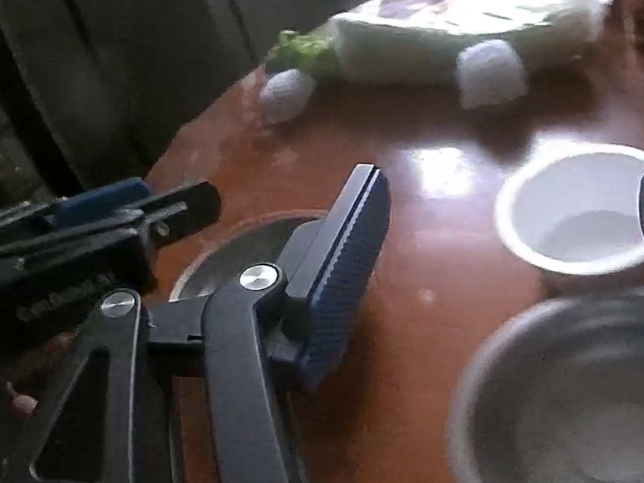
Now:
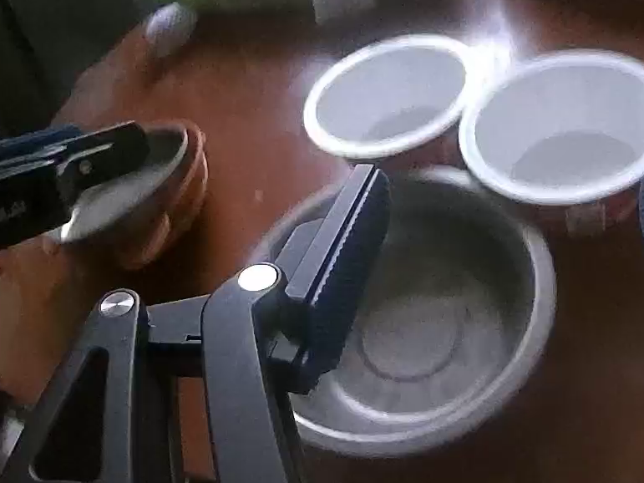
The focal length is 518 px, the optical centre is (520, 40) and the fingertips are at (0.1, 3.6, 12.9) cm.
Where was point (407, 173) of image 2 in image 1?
[623, 290]
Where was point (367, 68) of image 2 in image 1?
[558, 173]
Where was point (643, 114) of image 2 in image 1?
out of view
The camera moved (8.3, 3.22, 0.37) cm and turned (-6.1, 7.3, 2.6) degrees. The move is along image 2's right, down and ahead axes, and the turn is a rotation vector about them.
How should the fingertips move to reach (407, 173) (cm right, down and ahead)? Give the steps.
In image 1: (623, 290)
Lens distortion: too large to triangulate
Estimated depth ≈ 25.2 cm
Right of the camera ≈ -5.7 cm
Down from the camera ≈ 6.7 cm
From the fingertips = (right, down, depth) - fingertips = (-5.7, 6.7, 25.2) - (0.1, 3.6, 12.9) = (-5.8, 3.1, 12.3) cm
Would the fingertips close on that exact spot? no
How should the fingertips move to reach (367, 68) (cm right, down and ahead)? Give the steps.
In image 1: (558, 173)
Lens distortion: small
Corrected for the turn = (558, 173) rotated by (6.1, -7.3, -2.6) degrees = (496, 115)
Disparity in x = 496 - 367 = 129 px
Pixels from centre = 496 - 520 = -24 px
Depth = (focal length × move right - pixels from centre × move ahead) / disparity = (518 × 8.3 - (-24) × 0.37) / 129 = (4299.4 - (-8.88)) / 129 = 4308.28 / 129 = 33.4 cm
Right of the camera ≈ -10.2 cm
Down from the camera ≈ 1.8 cm
From the fingertips = (right, down, depth) - fingertips = (-10.2, 1.8, 33.4) - (0.1, 3.6, 12.9) = (-10.3, -1.8, 20.5) cm
Would the fingertips close on that exact spot? no
